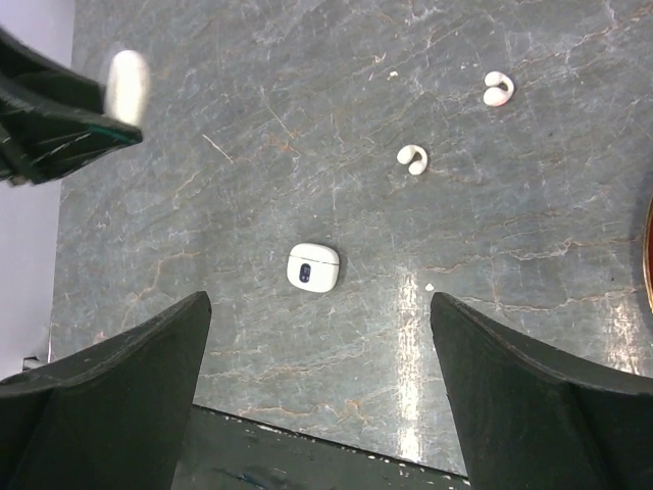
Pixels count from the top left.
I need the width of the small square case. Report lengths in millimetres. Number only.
54

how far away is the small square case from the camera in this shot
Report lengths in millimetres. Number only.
377

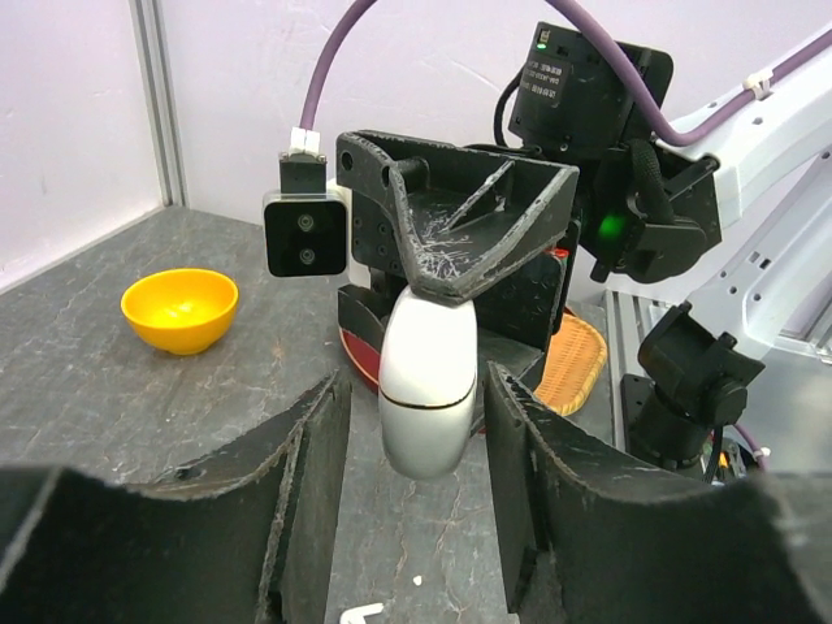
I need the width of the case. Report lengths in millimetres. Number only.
23

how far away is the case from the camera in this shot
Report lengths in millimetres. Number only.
113

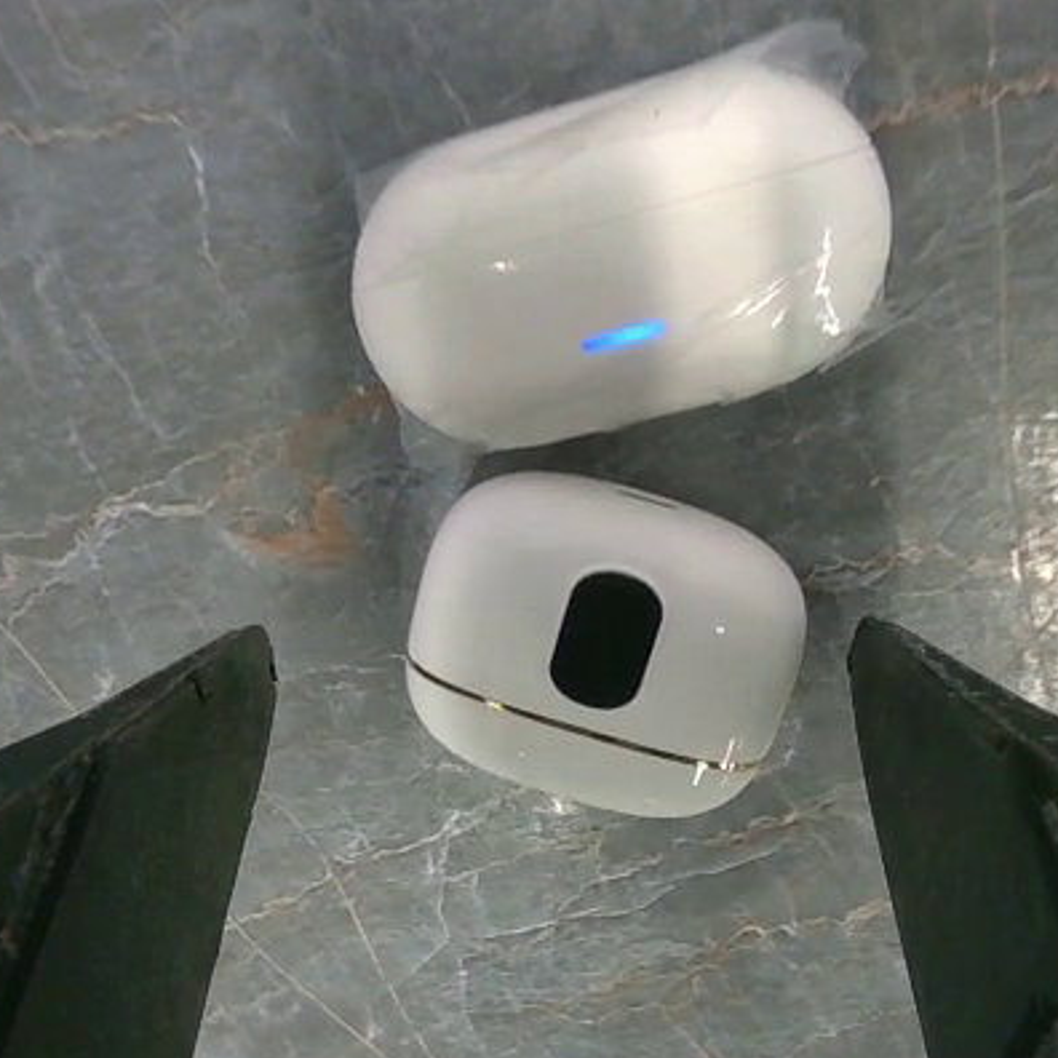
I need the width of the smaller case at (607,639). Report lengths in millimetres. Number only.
52

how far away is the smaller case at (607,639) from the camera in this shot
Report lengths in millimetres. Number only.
136

